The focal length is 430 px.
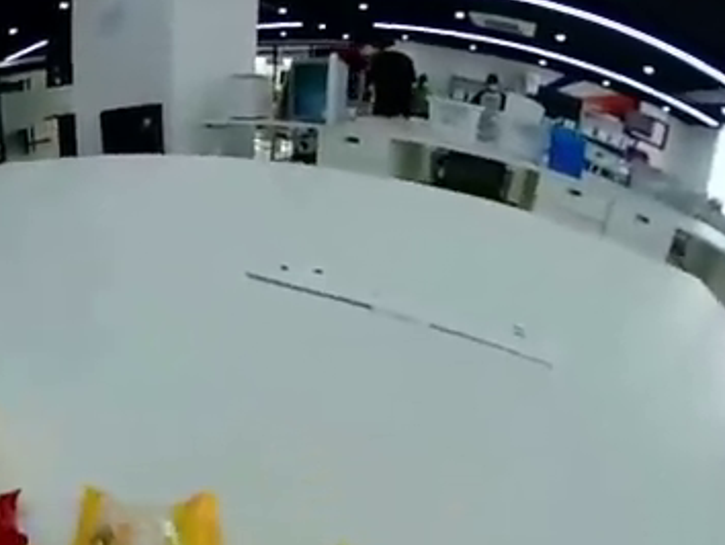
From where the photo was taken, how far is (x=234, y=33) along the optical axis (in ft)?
9.306

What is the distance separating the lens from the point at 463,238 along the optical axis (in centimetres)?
60.9

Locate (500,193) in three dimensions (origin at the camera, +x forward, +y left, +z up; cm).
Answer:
(301.6, -101.2, 60.5)

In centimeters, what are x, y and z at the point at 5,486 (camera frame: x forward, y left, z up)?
(14.8, 18.8, -10.5)

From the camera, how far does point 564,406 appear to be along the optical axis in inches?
11.29

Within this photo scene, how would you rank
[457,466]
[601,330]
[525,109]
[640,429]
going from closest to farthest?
1. [457,466]
2. [640,429]
3. [601,330]
4. [525,109]

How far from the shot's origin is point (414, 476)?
21.1 cm

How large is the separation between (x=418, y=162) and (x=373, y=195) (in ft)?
7.275

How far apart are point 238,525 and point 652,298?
0.646 meters

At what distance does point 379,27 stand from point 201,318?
7075mm

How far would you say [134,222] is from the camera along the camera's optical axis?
1.797ft

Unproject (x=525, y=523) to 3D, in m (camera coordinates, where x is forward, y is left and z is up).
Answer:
(0.188, -0.092, -0.124)

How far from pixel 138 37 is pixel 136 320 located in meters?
2.911

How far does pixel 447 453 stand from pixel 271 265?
27.9 cm

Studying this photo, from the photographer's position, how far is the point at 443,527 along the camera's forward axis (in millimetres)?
182

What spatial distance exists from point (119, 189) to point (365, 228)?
1.651 feet

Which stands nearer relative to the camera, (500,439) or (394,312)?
(500,439)

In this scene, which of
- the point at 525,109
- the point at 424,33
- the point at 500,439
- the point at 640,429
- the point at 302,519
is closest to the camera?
the point at 302,519

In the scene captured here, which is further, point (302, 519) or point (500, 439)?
point (500, 439)

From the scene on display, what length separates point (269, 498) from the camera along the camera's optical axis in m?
0.184

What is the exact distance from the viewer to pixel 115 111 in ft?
7.522

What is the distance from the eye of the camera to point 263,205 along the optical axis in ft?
2.140

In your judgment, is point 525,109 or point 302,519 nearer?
point 302,519
